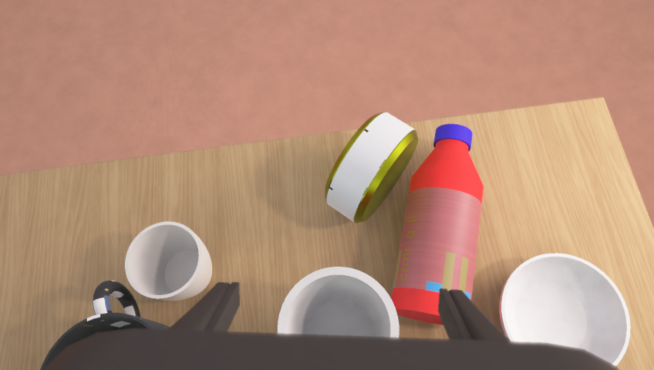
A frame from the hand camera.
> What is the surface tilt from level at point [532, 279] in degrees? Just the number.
37
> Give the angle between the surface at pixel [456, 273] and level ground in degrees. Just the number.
24
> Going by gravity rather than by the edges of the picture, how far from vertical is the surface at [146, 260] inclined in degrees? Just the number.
7
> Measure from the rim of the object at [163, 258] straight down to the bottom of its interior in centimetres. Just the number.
5.2
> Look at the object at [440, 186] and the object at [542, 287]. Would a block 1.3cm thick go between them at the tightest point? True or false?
true
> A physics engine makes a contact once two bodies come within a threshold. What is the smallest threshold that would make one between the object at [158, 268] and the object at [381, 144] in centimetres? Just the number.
9.7
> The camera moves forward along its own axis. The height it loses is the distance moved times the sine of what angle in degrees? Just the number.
69
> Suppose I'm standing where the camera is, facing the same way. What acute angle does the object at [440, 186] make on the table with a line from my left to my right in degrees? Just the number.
78
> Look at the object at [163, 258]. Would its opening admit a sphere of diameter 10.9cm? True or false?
false
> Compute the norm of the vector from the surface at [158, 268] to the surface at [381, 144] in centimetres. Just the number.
20.2
